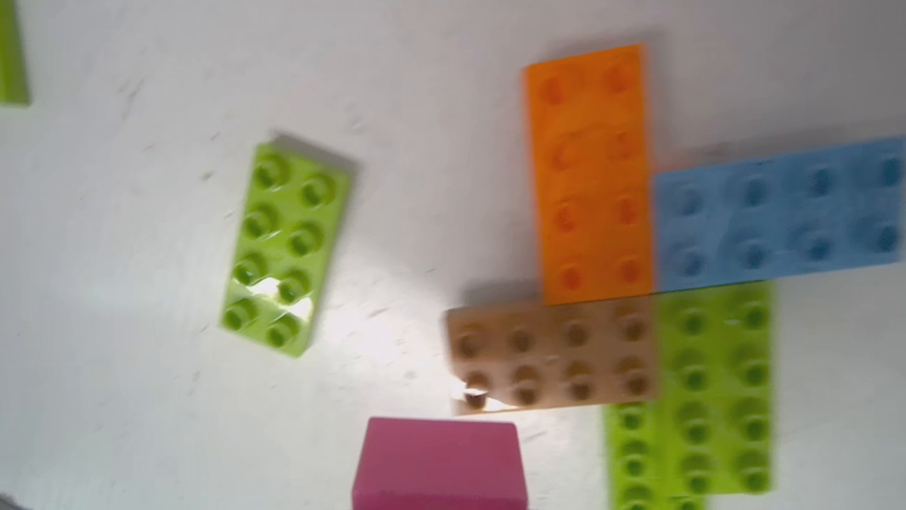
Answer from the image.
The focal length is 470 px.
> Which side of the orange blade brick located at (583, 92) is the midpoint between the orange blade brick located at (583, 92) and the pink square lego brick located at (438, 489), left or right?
left
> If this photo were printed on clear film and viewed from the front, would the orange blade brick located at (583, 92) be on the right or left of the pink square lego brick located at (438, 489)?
right
